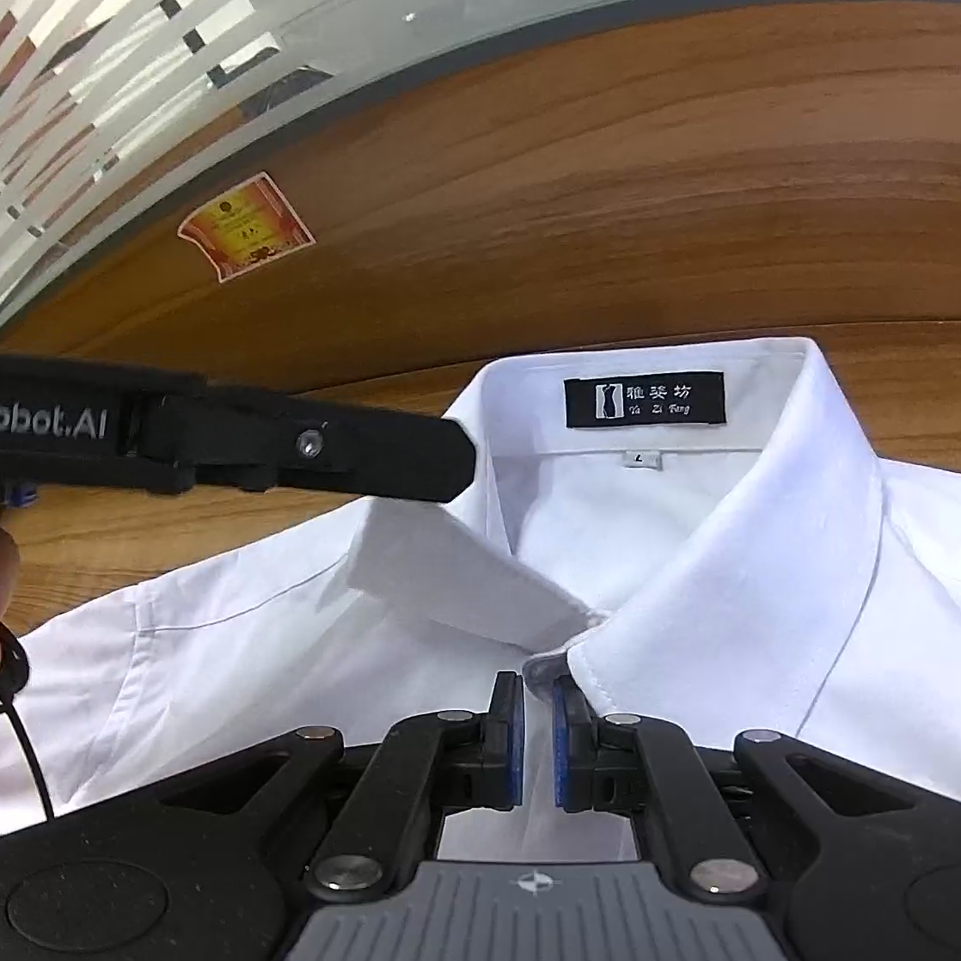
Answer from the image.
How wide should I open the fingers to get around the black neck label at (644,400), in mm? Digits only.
16
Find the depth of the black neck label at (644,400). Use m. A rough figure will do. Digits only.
0.19
